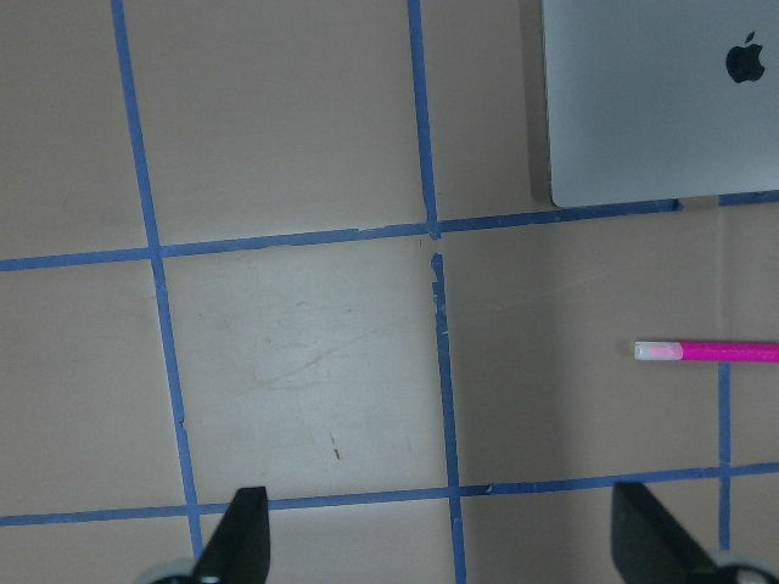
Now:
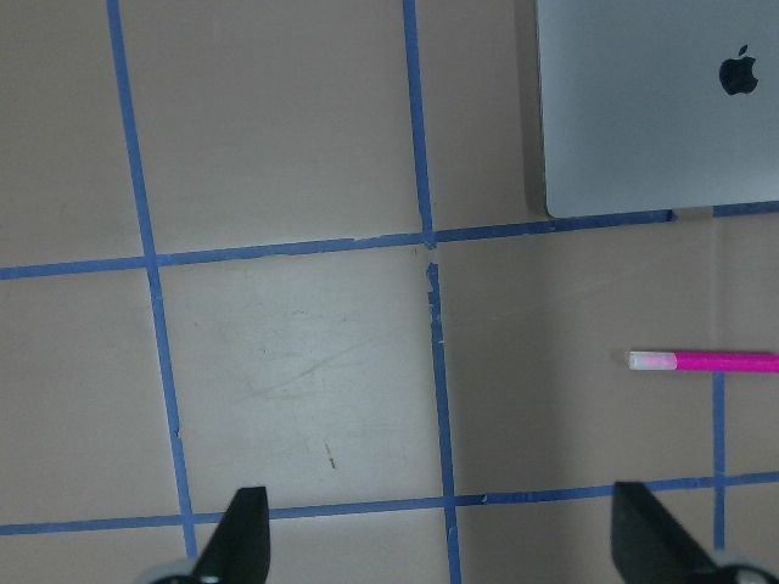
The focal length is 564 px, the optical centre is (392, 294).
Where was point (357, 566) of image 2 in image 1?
[362, 556]
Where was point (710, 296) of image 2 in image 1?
[715, 286]
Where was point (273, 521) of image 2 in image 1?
[278, 513]
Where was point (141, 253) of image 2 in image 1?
[145, 244]
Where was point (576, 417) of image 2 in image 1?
[581, 408]
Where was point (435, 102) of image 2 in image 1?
[439, 92]
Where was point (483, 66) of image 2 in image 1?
[488, 55]
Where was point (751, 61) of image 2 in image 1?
[758, 49]
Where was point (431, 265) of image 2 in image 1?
[436, 256]
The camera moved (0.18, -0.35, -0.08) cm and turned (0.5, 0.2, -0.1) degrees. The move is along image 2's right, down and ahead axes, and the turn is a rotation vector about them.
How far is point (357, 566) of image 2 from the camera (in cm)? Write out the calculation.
Match in image 1: (362, 556)
Lens distortion: small
With the camera's turn undone = (362, 556) rotated by (-0.5, -0.2, 0.1) degrees = (359, 562)
Disparity in y = 562 - 566 = -4 px, too small to triangulate
Depth ≈ 52.4 cm
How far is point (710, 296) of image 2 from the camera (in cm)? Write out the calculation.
Match in image 1: (715, 286)
Lens distortion: small
With the camera's turn undone = (715, 286) rotated by (-0.5, -0.2, 0.1) degrees = (712, 291)
Disparity in y = 291 - 296 = -5 px, too small to triangulate
Depth ≈ 48.2 cm
